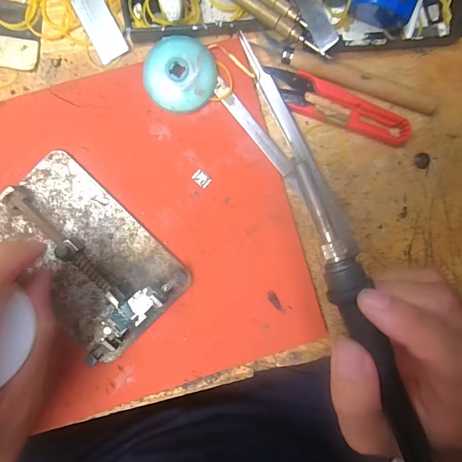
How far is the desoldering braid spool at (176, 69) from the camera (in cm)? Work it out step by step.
Edges: (180, 35), (180, 113)
True span ~ 4.7 cm
Apparent span = 113 - 35 = 78 px
Focal length ~ 340 px
Distance = focal length * true span / apparent span = 340 * 4.7 / 78 = 20.5 cm
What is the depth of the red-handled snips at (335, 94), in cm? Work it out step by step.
Edges: (267, 72), (410, 126)
True span ~ 9.9 cm
Apparent span = sqrt((410 - 267)**2 + (126 - 72)**2) = 153 px
Distance = focal length * true span / apparent span = 340 * 9.9 / 153 = 22.0 cm
